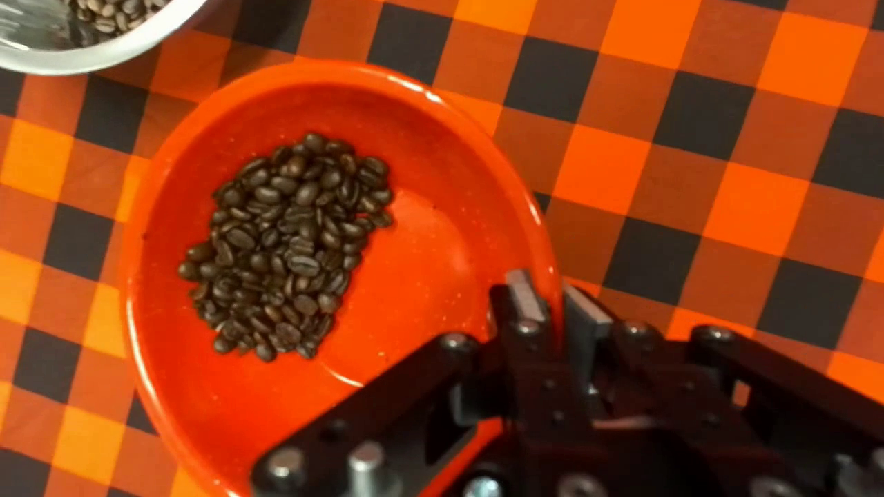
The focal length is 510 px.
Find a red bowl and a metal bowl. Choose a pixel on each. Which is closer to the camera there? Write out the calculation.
Red bowl: at (228, 402), depth ≈ 19.5 cm
Metal bowl: at (53, 63), depth ≈ 22.5 cm
Depths: 19.5 < 22.5
Answer: red bowl
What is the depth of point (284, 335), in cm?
20.9
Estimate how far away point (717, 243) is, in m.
0.27
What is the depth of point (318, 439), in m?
0.09
